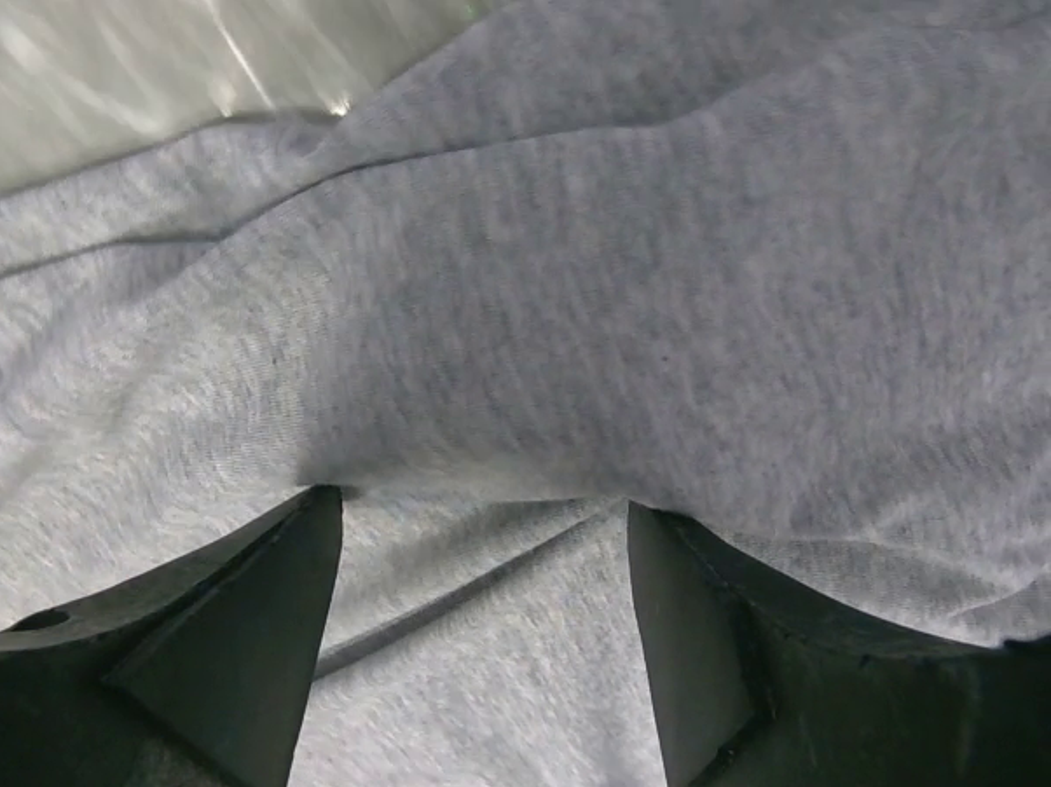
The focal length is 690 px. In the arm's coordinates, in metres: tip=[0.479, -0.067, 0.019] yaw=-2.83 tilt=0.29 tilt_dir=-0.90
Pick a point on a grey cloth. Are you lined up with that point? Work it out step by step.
Grey cloth: pixel (699, 259)
Going straight down, the gripper lands at: (481, 498)
Error right in the picture: about 0.036 m
Error up in the picture: about 0.058 m
Picture right, in the arm's axes = (cos(yaw), sin(yaw)) = (cos(-2.83), sin(-2.83)) = (-0.952, -0.307)
Picture up, in the arm's axes = (-sin(yaw), cos(yaw)) = (0.307, -0.952)
Move = error right * picture right + error up * picture up = 0.036 * (-0.952, -0.307) + 0.058 * (0.307, -0.952) = (-0.016, -0.066) m
Target = tip + move = (0.479, -0.067) + (-0.016, -0.066) = (0.463, -0.133) m
Length of the move = sqrt((-0.016)^2 + (-0.066)^2) = 0.068 m
Lined up (within 0.02 m)? 0.068 >= 0.02, so no
